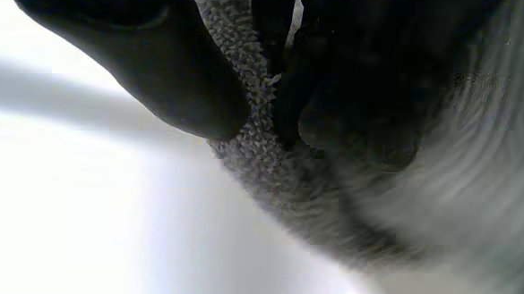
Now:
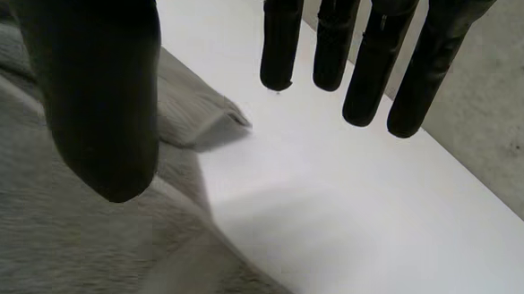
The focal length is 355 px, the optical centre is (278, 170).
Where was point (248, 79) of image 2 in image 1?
[177, 237]
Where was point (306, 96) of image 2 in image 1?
[238, 261]
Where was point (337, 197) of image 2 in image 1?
out of view
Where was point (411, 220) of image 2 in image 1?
out of view
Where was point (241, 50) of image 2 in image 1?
[183, 197]
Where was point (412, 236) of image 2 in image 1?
out of view
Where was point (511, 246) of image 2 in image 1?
out of view
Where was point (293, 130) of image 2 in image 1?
out of view
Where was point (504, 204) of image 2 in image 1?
out of view
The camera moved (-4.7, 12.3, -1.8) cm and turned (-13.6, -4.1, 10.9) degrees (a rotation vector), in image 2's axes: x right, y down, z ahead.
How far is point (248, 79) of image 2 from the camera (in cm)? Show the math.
In image 1: (177, 237)
Lens distortion: small
Corrected for the turn = (177, 237) rotated by (13.6, 4.1, -10.9) degrees = (212, 167)
Parallax in y = 167 − 79 = 88 px
Pixels from centre = 167 − 170 = -3 px
Depth = (focal length × move down − pixels from centre × move ahead) / parallax = (355 × 12.3 − (-3) × (-1.8)) / 88 = (4366.5 − 5.4) / 88 = 4361.1 / 88 = 49.6 cm
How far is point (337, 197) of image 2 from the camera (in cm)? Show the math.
In image 1: out of view, so can't triangulate
Depth ≈ 38.1 cm
